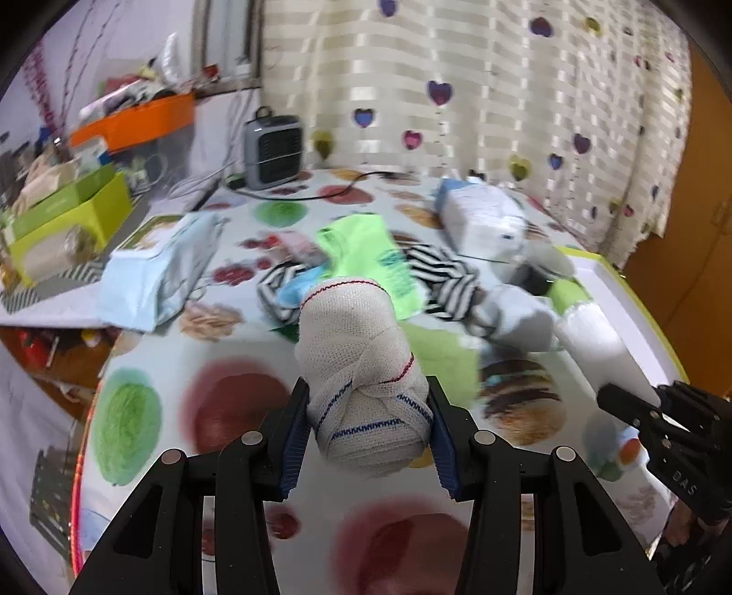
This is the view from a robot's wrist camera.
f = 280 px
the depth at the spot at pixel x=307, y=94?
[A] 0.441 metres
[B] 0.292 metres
A
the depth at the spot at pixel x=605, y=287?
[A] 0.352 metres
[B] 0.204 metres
A
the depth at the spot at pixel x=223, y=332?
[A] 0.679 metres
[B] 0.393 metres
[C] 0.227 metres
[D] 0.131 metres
C
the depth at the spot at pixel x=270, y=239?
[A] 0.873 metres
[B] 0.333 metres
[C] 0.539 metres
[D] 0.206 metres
B
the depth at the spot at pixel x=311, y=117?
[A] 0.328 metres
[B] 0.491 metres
B
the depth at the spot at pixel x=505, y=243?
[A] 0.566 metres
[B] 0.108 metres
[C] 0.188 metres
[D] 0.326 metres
D
